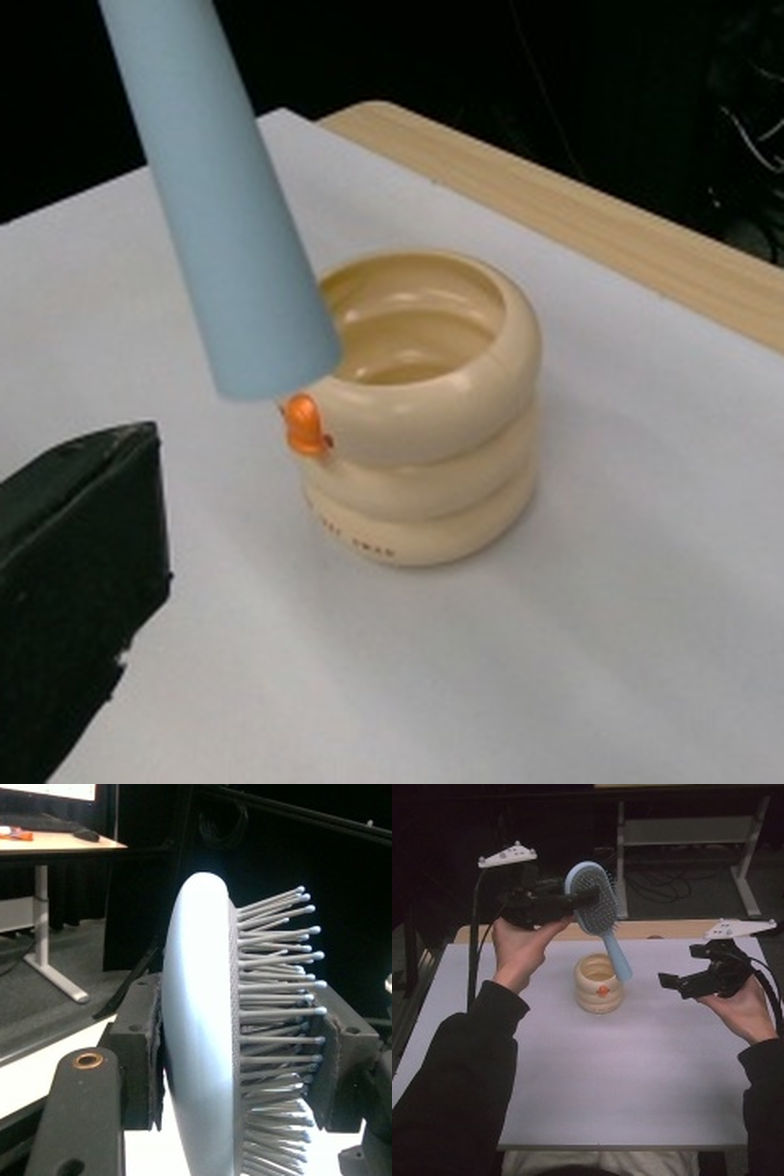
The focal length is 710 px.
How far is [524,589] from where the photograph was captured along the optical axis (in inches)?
11.14

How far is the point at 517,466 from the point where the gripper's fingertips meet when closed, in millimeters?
166

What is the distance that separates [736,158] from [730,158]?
2.1 centimetres

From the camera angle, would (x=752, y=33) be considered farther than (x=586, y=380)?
Yes

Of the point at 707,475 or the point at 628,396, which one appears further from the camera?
the point at 628,396

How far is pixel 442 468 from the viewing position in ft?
0.823

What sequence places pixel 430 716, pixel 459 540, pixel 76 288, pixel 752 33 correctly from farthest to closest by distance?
pixel 752 33, pixel 76 288, pixel 459 540, pixel 430 716

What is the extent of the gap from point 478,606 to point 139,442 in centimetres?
22.2

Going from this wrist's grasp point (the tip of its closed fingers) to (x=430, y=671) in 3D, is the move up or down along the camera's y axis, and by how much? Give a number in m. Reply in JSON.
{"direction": "down", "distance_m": 0.098}

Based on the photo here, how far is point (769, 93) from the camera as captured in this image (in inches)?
57.06

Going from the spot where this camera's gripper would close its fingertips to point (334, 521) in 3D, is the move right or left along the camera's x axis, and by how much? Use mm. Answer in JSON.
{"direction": "left", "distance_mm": 39}

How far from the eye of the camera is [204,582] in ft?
1.001

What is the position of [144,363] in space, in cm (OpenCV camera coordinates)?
(-13.9, -1.6, 41.3)

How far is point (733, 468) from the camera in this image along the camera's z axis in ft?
1.016

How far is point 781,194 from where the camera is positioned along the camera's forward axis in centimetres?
157.3

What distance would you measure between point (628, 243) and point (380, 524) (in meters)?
0.298

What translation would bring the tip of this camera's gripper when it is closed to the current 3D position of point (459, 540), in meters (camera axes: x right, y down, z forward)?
(0.010, 0.052, 0.168)

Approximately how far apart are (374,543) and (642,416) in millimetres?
149

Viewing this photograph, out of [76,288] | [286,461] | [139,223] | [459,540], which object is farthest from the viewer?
[139,223]

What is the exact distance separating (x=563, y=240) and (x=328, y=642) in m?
0.319

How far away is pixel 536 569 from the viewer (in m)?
0.289

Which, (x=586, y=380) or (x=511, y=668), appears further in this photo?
(x=586, y=380)

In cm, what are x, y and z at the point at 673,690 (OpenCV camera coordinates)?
(10.1, 10.7, 24.7)

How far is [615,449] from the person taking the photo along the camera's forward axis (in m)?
0.326

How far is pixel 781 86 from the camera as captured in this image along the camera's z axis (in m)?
1.436

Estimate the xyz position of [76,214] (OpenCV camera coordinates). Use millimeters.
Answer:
(-233, -132, 542)

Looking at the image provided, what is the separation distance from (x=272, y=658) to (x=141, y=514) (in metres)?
0.215
